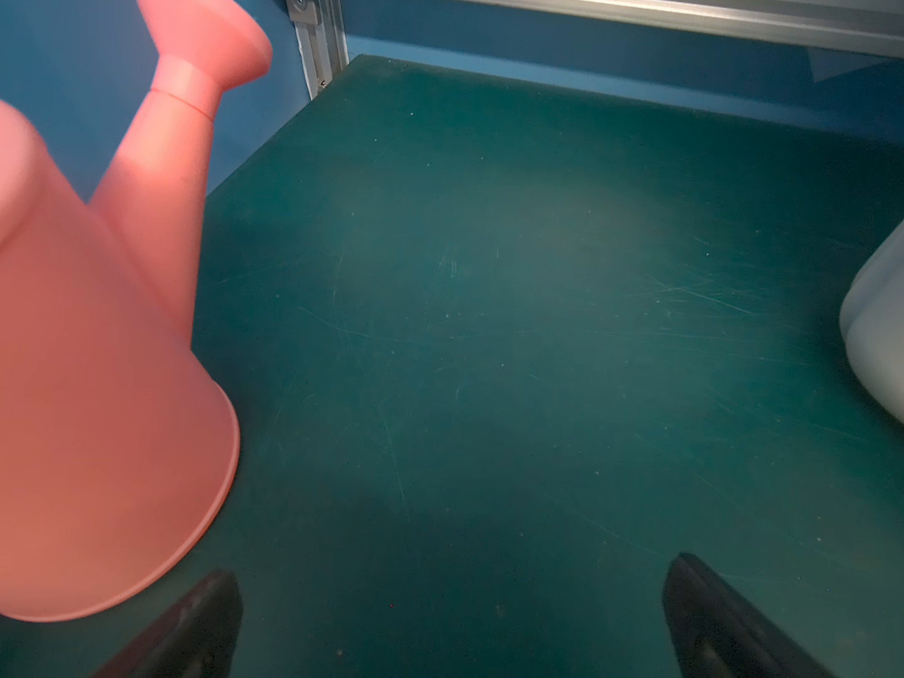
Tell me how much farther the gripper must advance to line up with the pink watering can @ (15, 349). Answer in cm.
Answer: roughly 1.1 cm
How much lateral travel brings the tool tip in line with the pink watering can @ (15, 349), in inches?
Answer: 3.2 in to the left
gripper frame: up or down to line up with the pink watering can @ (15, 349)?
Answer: up
